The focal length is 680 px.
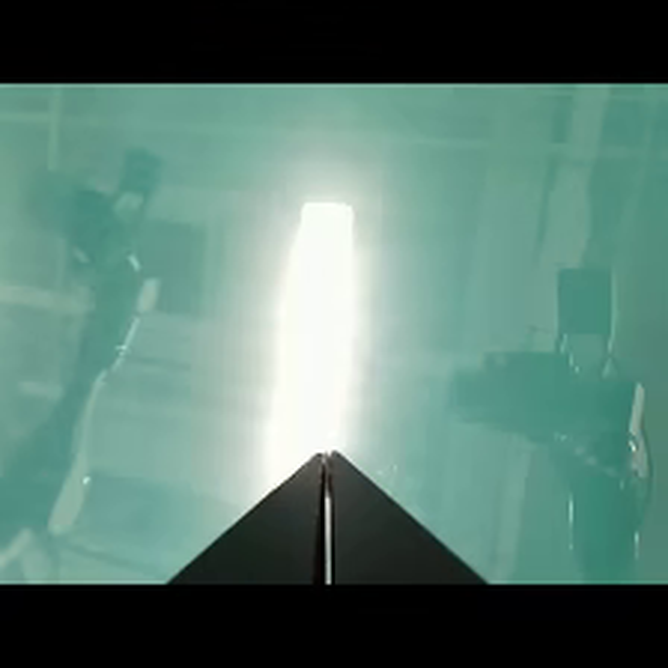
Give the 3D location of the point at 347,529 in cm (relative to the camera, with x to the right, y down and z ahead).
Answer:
(1.1, 3.1, 13.3)

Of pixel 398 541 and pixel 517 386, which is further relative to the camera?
pixel 517 386

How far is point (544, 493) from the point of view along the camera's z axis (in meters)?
0.289

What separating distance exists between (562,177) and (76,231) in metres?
0.233

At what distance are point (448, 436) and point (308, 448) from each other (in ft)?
0.215

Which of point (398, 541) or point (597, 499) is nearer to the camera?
point (398, 541)

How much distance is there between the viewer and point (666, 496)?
10.74 inches

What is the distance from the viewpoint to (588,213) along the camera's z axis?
0.272 metres

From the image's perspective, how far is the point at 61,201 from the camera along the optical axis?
1.158 ft

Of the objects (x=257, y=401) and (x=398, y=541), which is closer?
(x=398, y=541)

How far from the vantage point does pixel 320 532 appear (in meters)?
0.126

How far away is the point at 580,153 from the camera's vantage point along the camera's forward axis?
0.271m

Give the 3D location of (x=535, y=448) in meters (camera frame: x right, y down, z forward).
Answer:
(0.104, 0.033, 0.289)

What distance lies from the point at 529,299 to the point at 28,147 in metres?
0.259

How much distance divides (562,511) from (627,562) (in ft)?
0.102

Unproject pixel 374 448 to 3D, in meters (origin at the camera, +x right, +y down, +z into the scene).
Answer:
(0.038, 0.036, 0.312)

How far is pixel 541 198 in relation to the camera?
0.277 m

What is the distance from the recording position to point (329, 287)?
0.312 metres

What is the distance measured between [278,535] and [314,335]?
203mm

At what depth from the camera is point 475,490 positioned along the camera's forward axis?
29.9cm
